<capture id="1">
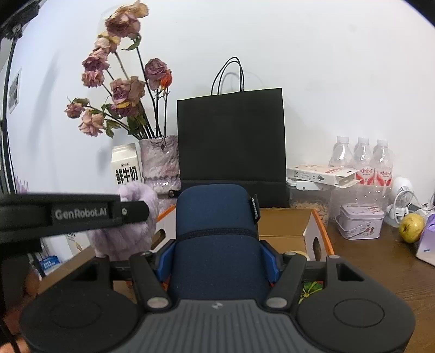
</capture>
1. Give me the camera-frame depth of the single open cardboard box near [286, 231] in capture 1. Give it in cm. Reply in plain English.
The estimated depth of the single open cardboard box near [286, 231] in capture 1 from the camera is 43.0 cm.
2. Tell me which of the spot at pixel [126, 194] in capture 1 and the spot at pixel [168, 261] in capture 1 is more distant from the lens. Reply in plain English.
Of the pair the spot at pixel [126, 194] in capture 1 and the spot at pixel [168, 261] in capture 1, the one farther out is the spot at pixel [126, 194] in capture 1.
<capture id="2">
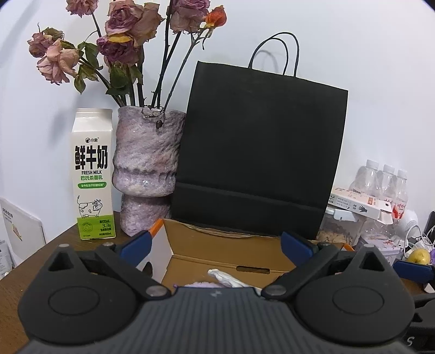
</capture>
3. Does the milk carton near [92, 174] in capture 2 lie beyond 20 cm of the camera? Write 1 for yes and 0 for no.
1
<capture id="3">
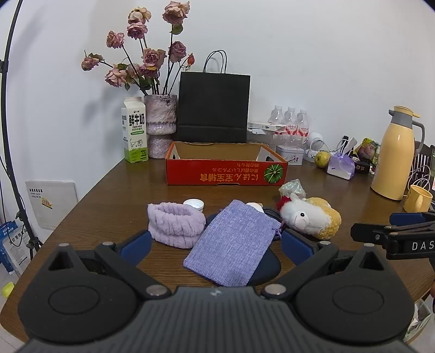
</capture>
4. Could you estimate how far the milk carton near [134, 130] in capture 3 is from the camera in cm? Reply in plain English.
The photo places the milk carton near [134, 130] in capture 3 at a depth of 64.8 cm.
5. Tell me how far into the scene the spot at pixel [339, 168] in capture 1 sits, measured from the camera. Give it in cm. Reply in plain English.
Relative to the camera, the spot at pixel [339, 168] in capture 1 sits at a depth of 40.8 cm.
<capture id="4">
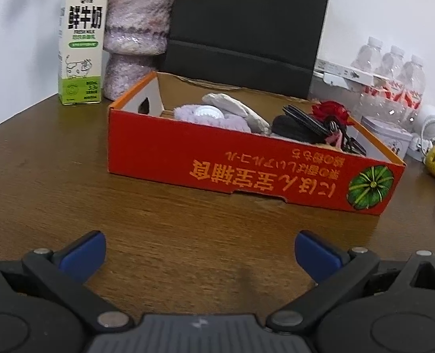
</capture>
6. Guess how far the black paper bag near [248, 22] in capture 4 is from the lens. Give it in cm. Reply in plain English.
In camera coordinates, the black paper bag near [248, 22] in capture 4 has a depth of 44.2 cm.
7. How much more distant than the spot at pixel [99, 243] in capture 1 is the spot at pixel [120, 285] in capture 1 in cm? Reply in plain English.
How much farther the spot at pixel [120, 285] in capture 1 is than the spot at pixel [99, 243] in capture 1 from the camera: 16.8 cm.
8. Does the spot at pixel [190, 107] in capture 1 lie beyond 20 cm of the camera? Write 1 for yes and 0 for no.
1
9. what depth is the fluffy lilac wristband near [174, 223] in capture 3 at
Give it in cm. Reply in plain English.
The fluffy lilac wristband near [174, 223] in capture 3 has a depth from the camera of 27.9 cm.
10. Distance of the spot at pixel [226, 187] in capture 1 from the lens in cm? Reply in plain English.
The camera sees the spot at pixel [226, 187] in capture 1 at a depth of 16.4 cm.
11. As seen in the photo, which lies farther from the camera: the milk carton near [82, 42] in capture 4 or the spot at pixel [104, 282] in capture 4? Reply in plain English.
Measured from the camera, the farther of the milk carton near [82, 42] in capture 4 and the spot at pixel [104, 282] in capture 4 is the milk carton near [82, 42] in capture 4.
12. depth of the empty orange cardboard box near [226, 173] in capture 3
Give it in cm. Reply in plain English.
Relative to the camera, the empty orange cardboard box near [226, 173] in capture 3 sits at a depth of 52.2 cm.
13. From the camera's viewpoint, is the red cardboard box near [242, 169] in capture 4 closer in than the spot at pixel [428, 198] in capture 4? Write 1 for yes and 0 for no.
1
